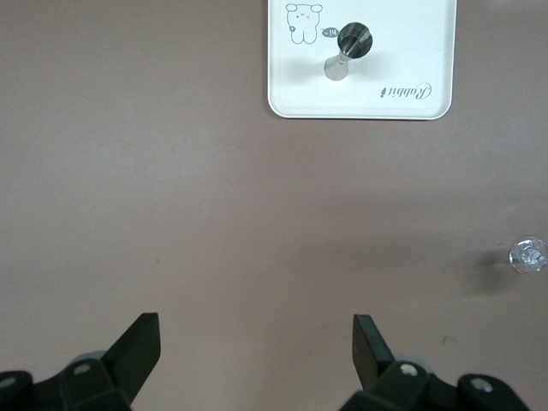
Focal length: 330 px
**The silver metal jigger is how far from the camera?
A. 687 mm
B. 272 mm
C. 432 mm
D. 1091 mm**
C. 432 mm

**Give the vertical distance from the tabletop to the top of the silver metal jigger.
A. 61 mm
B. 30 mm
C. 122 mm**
C. 122 mm

